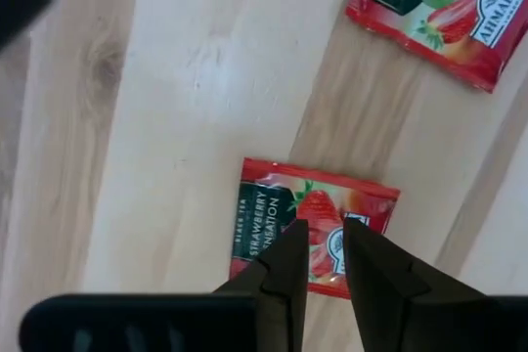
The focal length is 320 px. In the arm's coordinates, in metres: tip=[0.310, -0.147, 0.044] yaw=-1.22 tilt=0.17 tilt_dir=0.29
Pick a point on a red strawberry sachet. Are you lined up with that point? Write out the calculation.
Red strawberry sachet: pixel (288, 192)
Spot straight below the gripper: (317, 199)
Gap right in the image: about -0.013 m
Gap up in the image: about 0.004 m
Image right, in the arm's axes = (cos(yaw), sin(yaw)) = (cos(-1.22), sin(-1.22)) = (0.344, -0.939)
Image up, in the arm's axes = (-sin(yaw), cos(yaw)) = (0.939, 0.344)
Move = gap right * image right + gap up * image up = -0.013 * (0.344, -0.939) + 0.004 * (0.939, 0.344) = (-0.001, 0.014) m
Target = tip + move = (0.310, -0.147) + (-0.001, 0.014) = (0.309, -0.133) m
Length of the move = sqrt((-0.001)^2 + 0.014^2) = 0.014 m
Lined up (within 0.02 m)? 0.014 < 0.02, so yes
